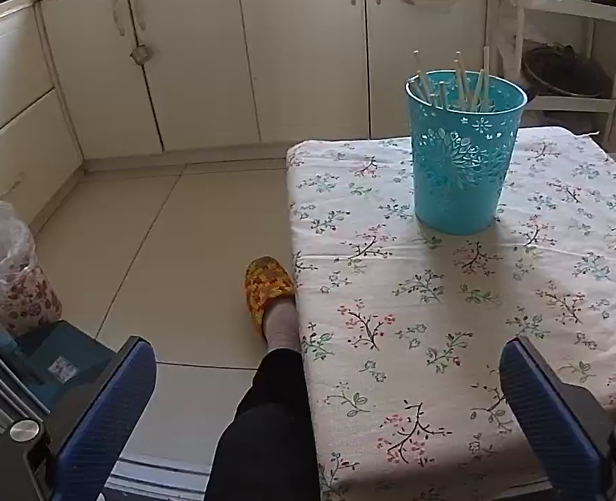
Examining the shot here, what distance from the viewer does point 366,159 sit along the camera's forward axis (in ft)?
1.980

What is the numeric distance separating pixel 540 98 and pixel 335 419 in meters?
0.997

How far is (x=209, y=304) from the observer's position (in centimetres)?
100.1

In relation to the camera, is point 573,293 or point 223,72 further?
point 223,72

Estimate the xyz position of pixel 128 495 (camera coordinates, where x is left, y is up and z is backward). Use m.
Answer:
(0.344, -0.472, -0.669)

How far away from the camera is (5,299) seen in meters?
0.820

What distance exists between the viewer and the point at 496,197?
448mm

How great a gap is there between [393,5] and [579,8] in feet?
1.745

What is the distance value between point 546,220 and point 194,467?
704 mm

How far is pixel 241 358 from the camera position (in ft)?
2.879

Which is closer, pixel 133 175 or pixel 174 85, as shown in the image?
pixel 174 85

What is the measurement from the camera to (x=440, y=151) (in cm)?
40.2

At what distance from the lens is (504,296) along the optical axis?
39.1 centimetres

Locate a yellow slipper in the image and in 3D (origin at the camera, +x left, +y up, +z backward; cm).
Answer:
(268, 287), at (8.2, -7.6, -87.6)

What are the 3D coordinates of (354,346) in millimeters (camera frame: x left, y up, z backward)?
(-40, -84, -366)

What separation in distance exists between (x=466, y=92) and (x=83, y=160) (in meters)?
1.502

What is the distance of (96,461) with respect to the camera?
0.248 ft

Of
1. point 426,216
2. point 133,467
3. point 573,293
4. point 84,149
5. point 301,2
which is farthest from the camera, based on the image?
point 84,149
